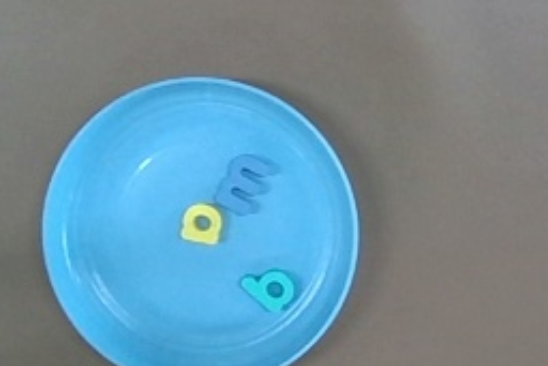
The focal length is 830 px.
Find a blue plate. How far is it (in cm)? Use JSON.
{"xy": [193, 313], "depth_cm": 54.3}
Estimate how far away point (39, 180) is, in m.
0.541
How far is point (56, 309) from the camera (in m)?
0.547
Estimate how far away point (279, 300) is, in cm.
53.6
